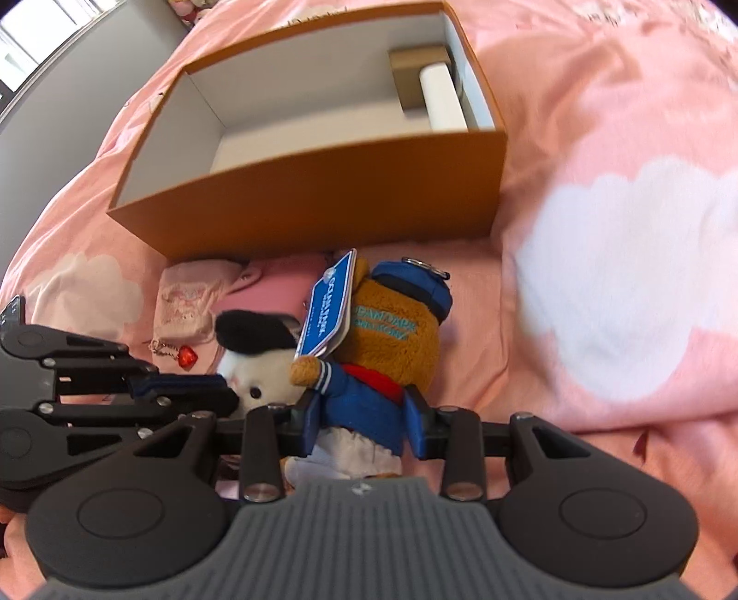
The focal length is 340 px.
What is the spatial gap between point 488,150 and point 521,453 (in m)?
0.17

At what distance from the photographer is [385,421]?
0.420ft

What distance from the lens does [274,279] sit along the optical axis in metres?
0.28

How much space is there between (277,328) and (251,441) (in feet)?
0.43

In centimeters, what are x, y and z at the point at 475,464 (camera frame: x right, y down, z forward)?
(2.3, 3.3, 6.5)

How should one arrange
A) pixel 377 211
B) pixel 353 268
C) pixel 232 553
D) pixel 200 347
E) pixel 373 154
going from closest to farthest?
pixel 232 553 → pixel 353 268 → pixel 373 154 → pixel 377 211 → pixel 200 347

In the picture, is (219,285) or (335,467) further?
(219,285)

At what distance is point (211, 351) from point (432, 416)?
222 mm

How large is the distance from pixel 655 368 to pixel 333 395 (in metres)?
0.13

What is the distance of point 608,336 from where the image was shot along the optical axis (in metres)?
0.12

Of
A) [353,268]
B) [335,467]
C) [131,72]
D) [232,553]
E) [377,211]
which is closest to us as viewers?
[232,553]

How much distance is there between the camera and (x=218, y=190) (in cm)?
21.0

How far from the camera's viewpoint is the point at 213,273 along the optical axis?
285mm

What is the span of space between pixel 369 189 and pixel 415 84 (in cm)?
17.6

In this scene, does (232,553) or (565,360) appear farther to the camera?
(565,360)

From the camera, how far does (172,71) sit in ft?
1.87

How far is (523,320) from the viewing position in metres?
0.17

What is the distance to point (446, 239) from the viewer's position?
0.862 ft

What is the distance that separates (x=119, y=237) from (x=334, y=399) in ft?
1.00

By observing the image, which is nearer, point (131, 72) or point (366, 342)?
point (366, 342)

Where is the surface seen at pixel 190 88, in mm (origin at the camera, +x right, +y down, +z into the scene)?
(-207, -263, 309)

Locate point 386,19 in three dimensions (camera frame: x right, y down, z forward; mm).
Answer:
(21, -289, 252)

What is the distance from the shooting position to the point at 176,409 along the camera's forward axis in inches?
5.79
